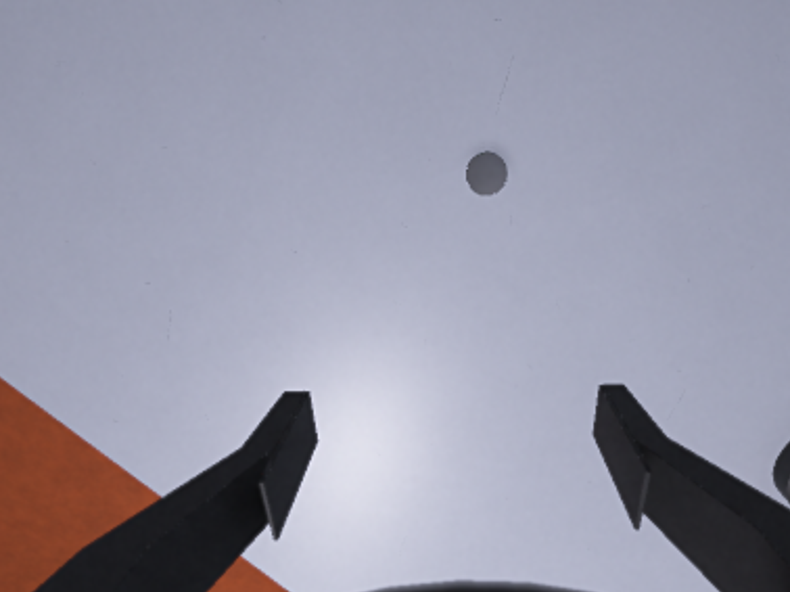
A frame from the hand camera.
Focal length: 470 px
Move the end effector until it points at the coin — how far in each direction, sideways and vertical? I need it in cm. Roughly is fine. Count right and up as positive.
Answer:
(+2, +4)
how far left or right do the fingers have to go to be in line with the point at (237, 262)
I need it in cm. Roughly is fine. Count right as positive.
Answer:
-13
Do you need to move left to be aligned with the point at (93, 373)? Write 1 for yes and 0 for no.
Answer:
1
